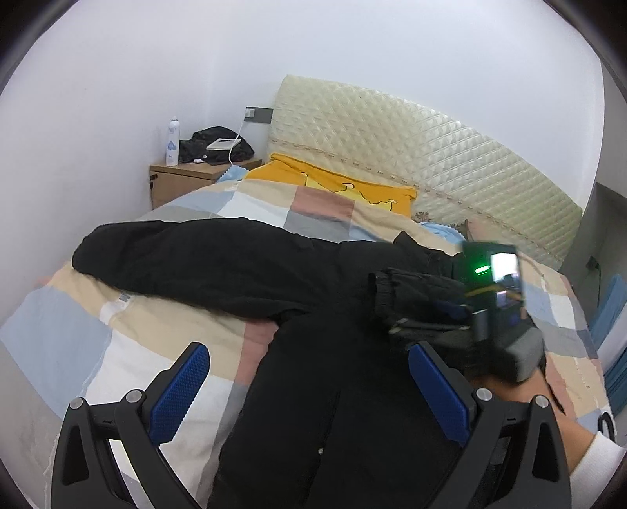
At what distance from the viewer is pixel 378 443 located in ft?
0.594

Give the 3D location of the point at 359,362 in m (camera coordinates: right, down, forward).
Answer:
(0.057, 0.105, 0.267)

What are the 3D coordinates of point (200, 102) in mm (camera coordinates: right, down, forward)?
(-596, -925, 956)

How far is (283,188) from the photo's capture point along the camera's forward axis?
2.371ft

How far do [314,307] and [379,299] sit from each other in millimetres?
90

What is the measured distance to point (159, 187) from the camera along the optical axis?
2.906ft

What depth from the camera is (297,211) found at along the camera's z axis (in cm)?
67.2

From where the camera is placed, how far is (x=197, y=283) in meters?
0.313

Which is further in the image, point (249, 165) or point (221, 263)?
point (249, 165)

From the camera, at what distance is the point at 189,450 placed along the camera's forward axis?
16.9 cm

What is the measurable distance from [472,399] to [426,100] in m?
1.165

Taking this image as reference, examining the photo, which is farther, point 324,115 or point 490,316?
point 324,115

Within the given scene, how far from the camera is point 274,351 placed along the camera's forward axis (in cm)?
25.3

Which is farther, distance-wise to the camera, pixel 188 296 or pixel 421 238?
pixel 421 238

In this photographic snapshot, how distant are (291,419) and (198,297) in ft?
0.674

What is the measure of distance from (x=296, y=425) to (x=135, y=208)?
3.739ft

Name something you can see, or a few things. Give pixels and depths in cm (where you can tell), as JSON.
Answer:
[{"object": "black jacket", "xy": [321, 352], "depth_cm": 27.0}, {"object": "bed", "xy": [78, 313]}]

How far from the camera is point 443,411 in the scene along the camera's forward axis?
0.233 feet
